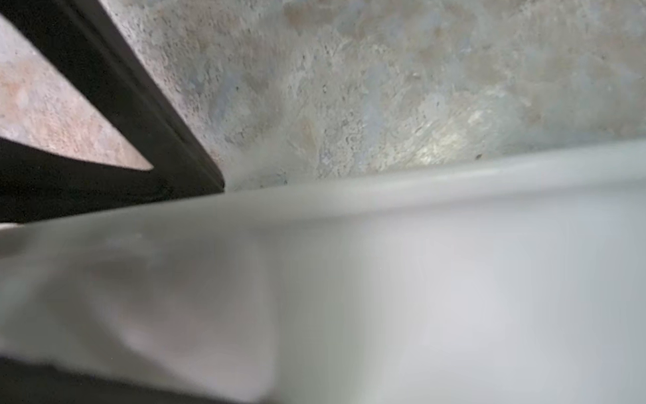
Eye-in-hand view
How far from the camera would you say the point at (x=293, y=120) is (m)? I'd estimate 0.140 m.
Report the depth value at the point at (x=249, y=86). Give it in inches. Estimated at 5.5 in.
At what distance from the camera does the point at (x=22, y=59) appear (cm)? Depth: 13.4 cm.
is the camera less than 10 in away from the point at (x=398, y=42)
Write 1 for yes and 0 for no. 1
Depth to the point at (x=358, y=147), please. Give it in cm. It's 14.1 cm away.
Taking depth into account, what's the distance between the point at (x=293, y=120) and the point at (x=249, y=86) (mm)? Around 17 mm.
